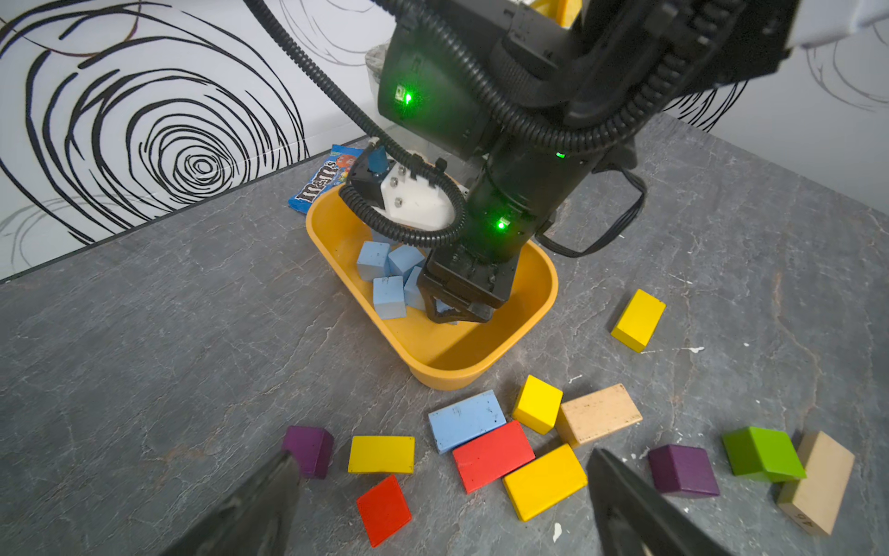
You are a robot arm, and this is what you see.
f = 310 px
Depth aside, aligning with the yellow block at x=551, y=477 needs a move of 0.084 metres right and 0.145 metres down.
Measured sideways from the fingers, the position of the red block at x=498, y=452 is 0.045 metres right.
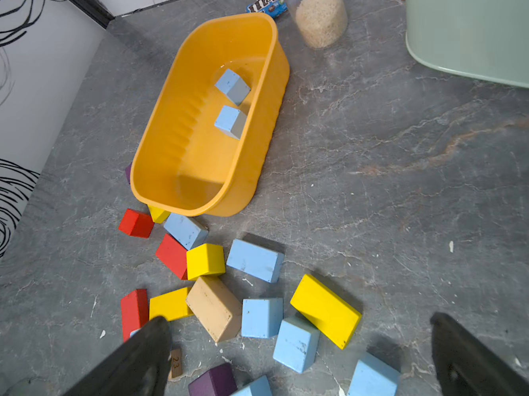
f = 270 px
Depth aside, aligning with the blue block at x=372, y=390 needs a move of 0.053 metres right and 0.133 metres down.
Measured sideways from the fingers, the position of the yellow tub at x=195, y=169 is 0.151 metres left.
